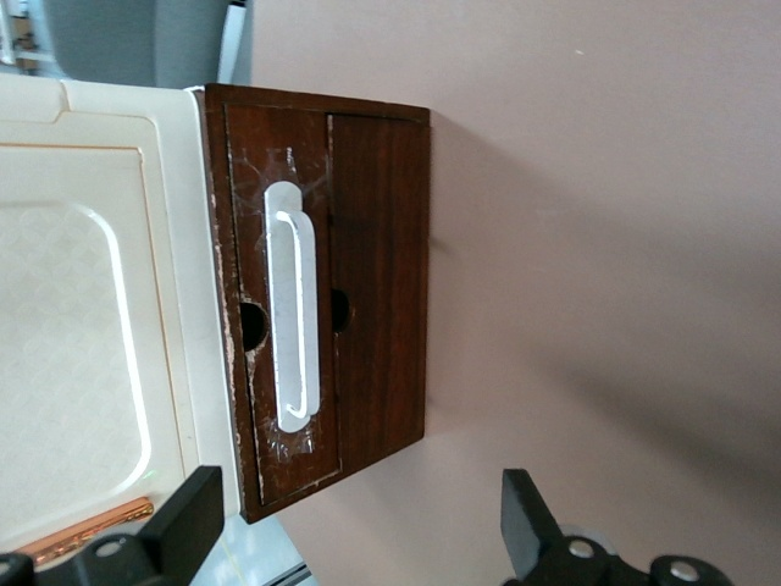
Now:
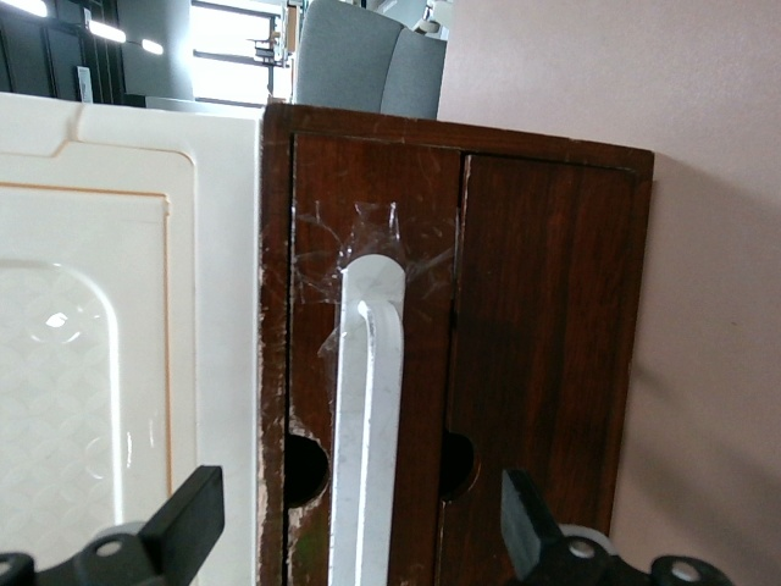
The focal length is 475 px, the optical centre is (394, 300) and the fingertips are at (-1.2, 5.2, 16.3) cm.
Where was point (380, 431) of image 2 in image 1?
[307, 284]
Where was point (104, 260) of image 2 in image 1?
[100, 197]
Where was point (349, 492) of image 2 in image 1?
[283, 334]
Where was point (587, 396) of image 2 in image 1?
[407, 259]
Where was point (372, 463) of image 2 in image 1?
[305, 304]
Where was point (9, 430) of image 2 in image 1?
[47, 326]
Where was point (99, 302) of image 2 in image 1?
[99, 227]
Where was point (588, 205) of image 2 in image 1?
[398, 143]
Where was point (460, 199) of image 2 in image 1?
[327, 143]
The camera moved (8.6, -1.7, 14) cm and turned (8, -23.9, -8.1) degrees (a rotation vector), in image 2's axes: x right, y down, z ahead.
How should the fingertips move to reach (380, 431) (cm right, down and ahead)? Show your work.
In image 1: (307, 284)
Lens distortion: small
Without the rotation = (307, 284) rotated by (-8, 23.9, 8.1) degrees = (506, 354)
Parallax in x = 506 - 380 = 126 px
Pixels from centre = 506 - 394 = 112 px
Depth = (focal length × move right - pixels from centre × move ahead) / parallax = (475 × 8.6 - 112 × 14) / 126 = (4085 - 1568) / 126 = 2517 / 126 = 20.0 cm
Right of the camera = (x - centre x) × depth / focal length = (380 - 394) × 20.0 / 475 = -0.6 cm
Down from the camera = (y - centre y) × depth / focal length = (431 - 300) × 20.0 / 475 = 5.5 cm
From the fingertips = (right, down, depth) - fingertips = (-0.6, 5.5, 20.0) - (-1.2, 5.2, 16.3) = (0.6, 0.3, 3.7) cm
Is that point where the fingertips would close? no
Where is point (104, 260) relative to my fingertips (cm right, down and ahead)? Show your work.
In image 1: (100, 197)
Lens distortion: small
Without the rotation = (100, 197) rotated by (-8, 23.9, 8.1) degrees = (341, 254)
Parallax in x = 341 - 104 = 237 px
Pixels from centre = 341 - 394 = -53 px
Depth = (focal length × move right - pixels from centre × move ahead) / parallax = (475 × 8.6 - (-53) × 14) / 237 = (4085 - (-742)) / 237 = 4827 / 237 = 20.4 cm
Right of the camera = (x - centre x) × depth / focal length = (104 - 394) × 20.4 / 475 = -12.5 cm
Down from the camera = (y - centre y) × depth / focal length = (260 - 300) × 20.4 / 475 = -1.7 cm
From the fingertips = (right, down, depth) - fingertips = (-12.5, -1.7, 20.4) - (-1.2, 5.2, 16.3) = (-11.3, -6.9, 4.1) cm
Is that point where the fingertips would close? no
